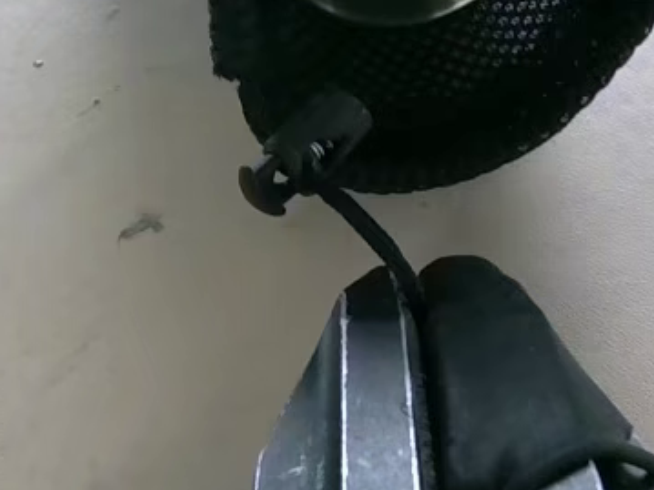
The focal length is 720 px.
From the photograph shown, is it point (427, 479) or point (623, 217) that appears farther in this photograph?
point (623, 217)

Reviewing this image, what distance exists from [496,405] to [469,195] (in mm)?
76

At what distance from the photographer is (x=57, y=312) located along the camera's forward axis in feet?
0.410

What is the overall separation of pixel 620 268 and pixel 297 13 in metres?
0.071

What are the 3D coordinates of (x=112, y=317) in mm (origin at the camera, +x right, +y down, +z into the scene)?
(-37, 12, 123)

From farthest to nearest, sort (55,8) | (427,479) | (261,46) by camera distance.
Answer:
1. (55,8)
2. (261,46)
3. (427,479)

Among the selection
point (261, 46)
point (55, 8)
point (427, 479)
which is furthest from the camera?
point (55, 8)

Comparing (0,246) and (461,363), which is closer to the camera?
(461,363)

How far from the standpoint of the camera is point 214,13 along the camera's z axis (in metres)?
0.093

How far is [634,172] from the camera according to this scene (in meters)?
0.134

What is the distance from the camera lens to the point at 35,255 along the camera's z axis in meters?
0.130

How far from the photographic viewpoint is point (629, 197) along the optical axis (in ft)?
0.432

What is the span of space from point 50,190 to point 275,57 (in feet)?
0.187

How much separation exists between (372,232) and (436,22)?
0.051 m

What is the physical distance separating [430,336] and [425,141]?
0.187 feet

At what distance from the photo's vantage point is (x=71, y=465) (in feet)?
0.371

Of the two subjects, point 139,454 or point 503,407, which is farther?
point 139,454

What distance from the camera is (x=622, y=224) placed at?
0.129m

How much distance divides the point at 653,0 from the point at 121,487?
0.120 metres

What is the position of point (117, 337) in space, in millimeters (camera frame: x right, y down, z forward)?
(-35, 16, 122)

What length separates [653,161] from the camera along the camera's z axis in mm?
134

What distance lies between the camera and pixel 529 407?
6.3cm

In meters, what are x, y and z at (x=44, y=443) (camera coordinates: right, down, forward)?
(-0.045, 0.032, 0.115)
